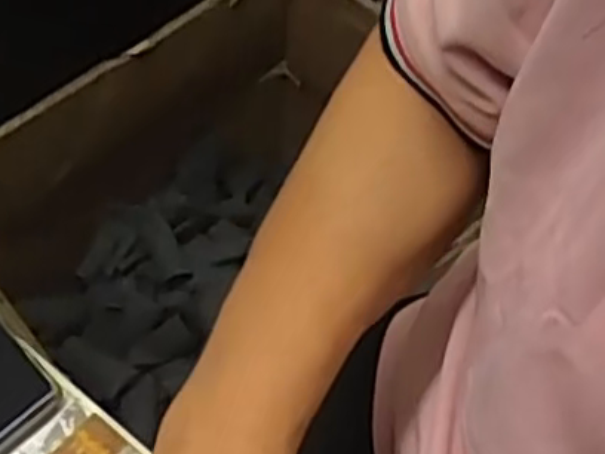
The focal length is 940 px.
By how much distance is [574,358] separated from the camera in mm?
311

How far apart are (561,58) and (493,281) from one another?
0.092 meters

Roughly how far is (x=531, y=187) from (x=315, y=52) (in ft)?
2.317

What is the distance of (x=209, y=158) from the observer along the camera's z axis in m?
1.123

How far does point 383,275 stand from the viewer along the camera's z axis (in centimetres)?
35.4

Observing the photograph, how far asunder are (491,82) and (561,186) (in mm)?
44

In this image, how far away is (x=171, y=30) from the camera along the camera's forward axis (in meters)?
0.881

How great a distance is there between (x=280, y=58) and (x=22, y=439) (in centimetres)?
67.8

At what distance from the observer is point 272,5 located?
955mm

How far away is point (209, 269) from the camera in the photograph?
1.017 m

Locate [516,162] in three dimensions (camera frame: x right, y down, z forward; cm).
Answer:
(7.3, -2.1, 32.9)

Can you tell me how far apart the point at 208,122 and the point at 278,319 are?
30.49 inches

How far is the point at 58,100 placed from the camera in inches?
34.13

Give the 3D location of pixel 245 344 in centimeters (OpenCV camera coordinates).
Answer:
(-1.9, 4.0, 31.3)

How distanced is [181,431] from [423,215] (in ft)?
0.410

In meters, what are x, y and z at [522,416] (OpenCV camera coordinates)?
(0.081, 0.070, 0.346)

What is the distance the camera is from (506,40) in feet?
1.029

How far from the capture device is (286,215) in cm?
36.2
